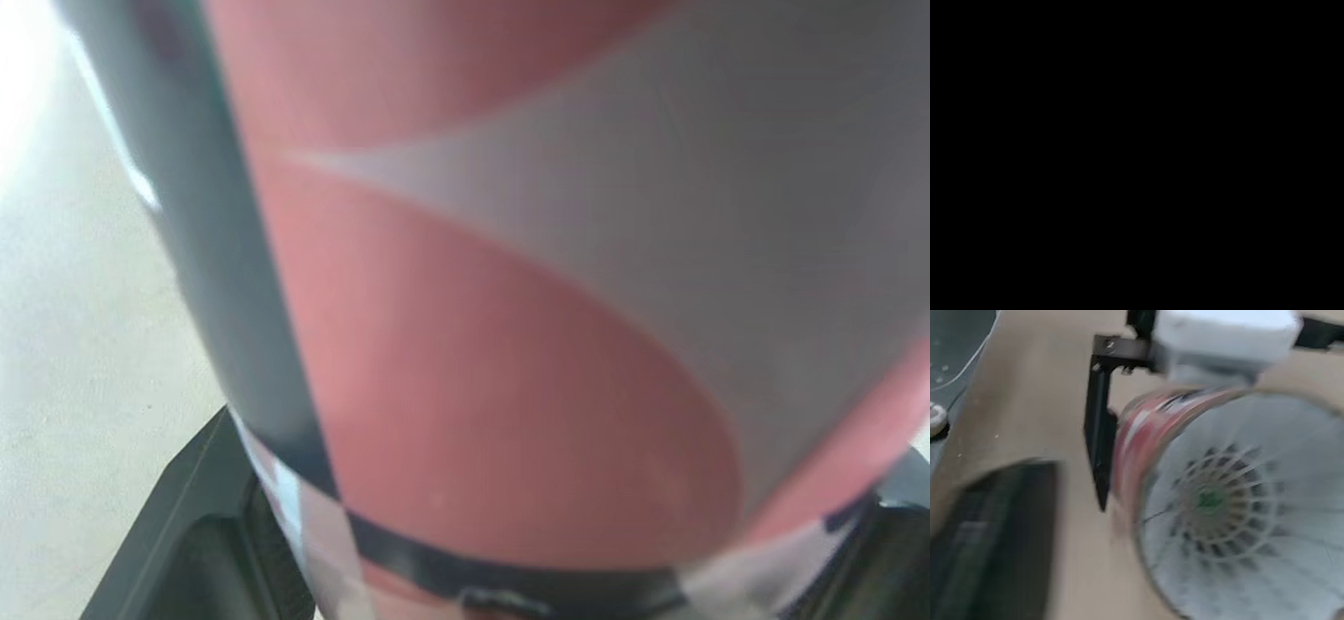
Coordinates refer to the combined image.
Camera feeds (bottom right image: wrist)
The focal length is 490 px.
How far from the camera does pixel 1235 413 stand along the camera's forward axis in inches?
4.92

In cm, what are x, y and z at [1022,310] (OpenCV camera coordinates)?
(-8.4, -11.3, 35.4)

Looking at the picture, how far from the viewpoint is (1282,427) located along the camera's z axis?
0.424ft

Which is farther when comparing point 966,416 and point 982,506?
point 966,416

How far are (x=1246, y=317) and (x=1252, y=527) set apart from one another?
2.73 inches

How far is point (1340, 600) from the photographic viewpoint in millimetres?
126

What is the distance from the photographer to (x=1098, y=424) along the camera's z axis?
233mm

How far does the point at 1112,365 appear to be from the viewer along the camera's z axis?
0.228 m

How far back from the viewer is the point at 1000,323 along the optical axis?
34.3cm

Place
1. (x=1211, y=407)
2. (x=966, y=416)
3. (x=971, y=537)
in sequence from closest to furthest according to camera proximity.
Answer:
(x=971, y=537) < (x=1211, y=407) < (x=966, y=416)

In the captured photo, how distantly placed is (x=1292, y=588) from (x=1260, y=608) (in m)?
0.011

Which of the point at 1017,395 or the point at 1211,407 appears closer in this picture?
the point at 1211,407

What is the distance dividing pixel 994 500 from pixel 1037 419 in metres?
0.234

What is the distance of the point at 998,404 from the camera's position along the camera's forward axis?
30.5cm

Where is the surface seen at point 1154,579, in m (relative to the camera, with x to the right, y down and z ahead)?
(0.005, 0.029, 0.127)

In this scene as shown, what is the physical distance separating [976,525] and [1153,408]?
0.349 feet

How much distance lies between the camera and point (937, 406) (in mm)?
1162
